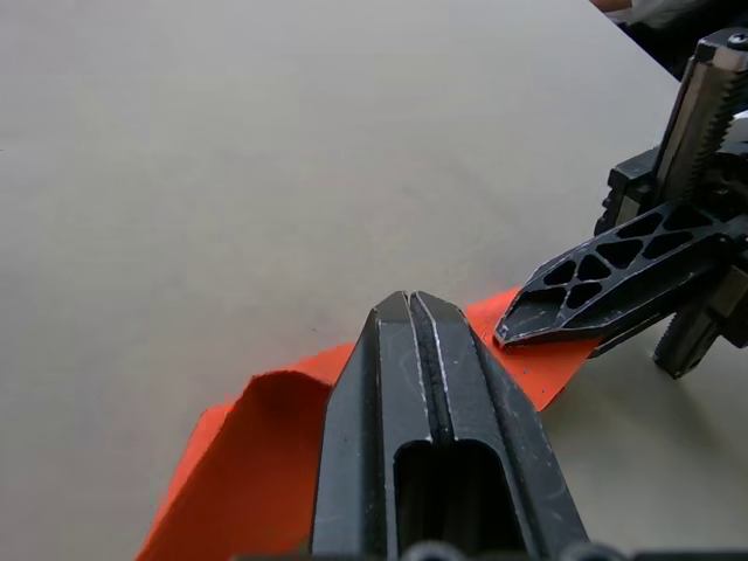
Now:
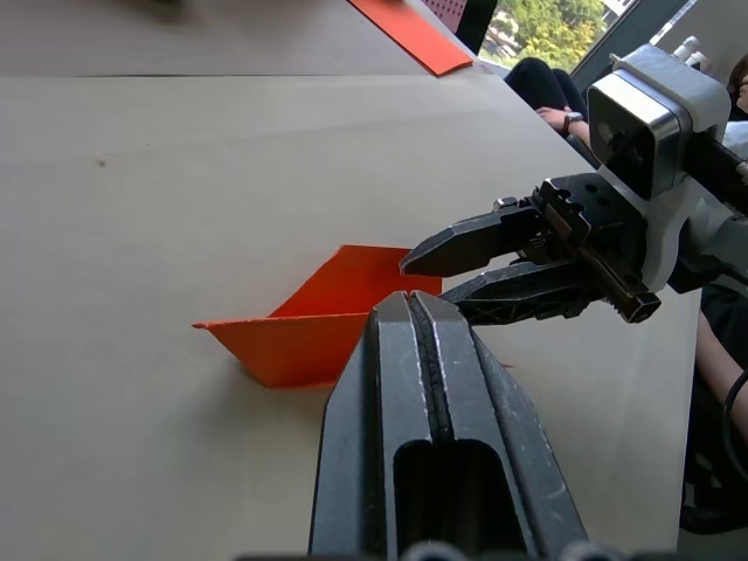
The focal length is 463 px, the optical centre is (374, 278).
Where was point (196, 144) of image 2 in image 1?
out of view
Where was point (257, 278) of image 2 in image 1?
[149, 226]
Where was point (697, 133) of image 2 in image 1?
out of view
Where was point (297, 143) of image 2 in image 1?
out of view
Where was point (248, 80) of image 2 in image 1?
out of view
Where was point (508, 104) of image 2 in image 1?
out of view
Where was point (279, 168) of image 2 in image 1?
[155, 35]
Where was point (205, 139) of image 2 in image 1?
out of view
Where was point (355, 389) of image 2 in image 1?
on the gripper
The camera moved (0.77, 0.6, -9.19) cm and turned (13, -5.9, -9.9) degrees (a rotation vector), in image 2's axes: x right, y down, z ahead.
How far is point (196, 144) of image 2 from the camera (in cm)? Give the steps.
In image 1: out of view, so can't triangulate
Depth by eye ≈ 27.7 cm
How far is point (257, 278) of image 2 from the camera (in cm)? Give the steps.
In image 1: (149, 226)
Lens distortion: small
Corrected for the turn = (149, 226) rotated by (-13, 5.9, 9.9) degrees = (209, 299)
Parallax in x = 209 − 257 = -48 px
Pixels from centre = 209 − 374 = -165 px
Depth = (focal length × move right − pixels from centre × move ahead) / parallax = (463 × 0.77 − (-165) × (-9.19)) / (-48) = (356.51 − 1516.35) / (-48) = -1159.84 / (-48) = 24.2 cm
